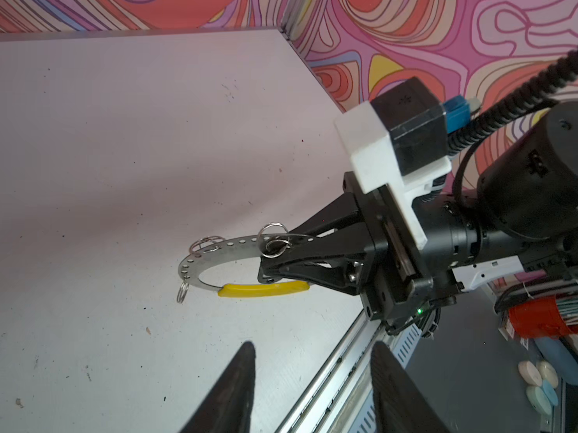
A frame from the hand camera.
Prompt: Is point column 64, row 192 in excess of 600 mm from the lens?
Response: No.

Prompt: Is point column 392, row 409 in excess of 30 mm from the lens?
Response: Yes.

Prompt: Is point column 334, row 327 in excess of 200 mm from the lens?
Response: Yes.

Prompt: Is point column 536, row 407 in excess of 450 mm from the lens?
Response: Yes.

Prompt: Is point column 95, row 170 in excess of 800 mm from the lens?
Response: No.

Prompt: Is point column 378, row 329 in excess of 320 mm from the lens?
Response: Yes.

